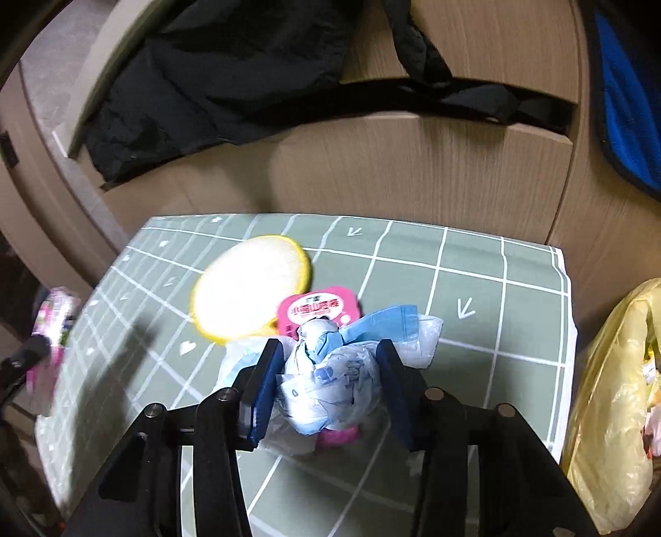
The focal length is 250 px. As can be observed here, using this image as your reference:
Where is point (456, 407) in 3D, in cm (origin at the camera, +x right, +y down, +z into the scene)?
(4.1, 4.2, 6.8)

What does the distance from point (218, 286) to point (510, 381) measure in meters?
0.222

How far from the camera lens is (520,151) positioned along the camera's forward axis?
118 millimetres

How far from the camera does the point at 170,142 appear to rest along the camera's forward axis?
220 mm

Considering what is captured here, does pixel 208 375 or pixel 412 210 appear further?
pixel 412 210

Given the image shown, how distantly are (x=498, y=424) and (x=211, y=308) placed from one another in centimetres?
19.7

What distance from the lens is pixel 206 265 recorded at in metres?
0.248

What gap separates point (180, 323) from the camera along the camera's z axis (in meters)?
0.206

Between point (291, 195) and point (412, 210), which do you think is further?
point (291, 195)

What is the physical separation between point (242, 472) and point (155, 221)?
0.442 meters

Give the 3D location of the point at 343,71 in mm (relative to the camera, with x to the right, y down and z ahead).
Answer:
(9, -136, 125)

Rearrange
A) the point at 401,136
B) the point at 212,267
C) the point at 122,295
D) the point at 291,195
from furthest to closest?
1. the point at 122,295
2. the point at 291,195
3. the point at 212,267
4. the point at 401,136

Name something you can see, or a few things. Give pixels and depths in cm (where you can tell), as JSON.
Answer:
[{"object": "pink wrapper", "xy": [318, 310], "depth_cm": 15.5}, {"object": "yellow plastic bag", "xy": [611, 392]}, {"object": "round yellow-rimmed disc", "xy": [252, 284], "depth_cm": 18.6}, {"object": "crumpled white-and-blue wad", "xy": [330, 379], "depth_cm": 9.8}, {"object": "cloth", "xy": [474, 269], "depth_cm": 15.8}]

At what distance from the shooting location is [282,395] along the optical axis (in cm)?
9.5

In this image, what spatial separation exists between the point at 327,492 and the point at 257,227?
9.57 inches

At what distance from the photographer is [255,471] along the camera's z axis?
0.114 metres

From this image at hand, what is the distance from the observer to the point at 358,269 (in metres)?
0.187

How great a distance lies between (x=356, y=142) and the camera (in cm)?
17.3
